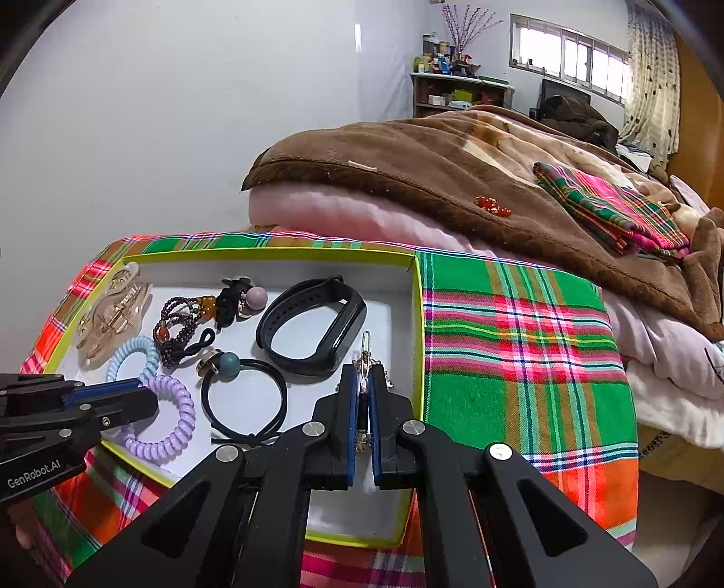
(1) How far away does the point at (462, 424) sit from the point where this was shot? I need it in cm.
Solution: ~12.1 cm
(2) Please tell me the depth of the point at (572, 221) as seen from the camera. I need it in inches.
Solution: ~12.4 in
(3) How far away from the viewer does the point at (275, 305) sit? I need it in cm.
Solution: ~16.3 cm
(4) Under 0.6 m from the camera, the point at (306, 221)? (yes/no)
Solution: Yes
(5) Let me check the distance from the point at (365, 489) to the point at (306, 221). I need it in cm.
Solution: ~31.5 cm
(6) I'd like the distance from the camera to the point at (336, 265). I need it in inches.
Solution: ~6.8 in
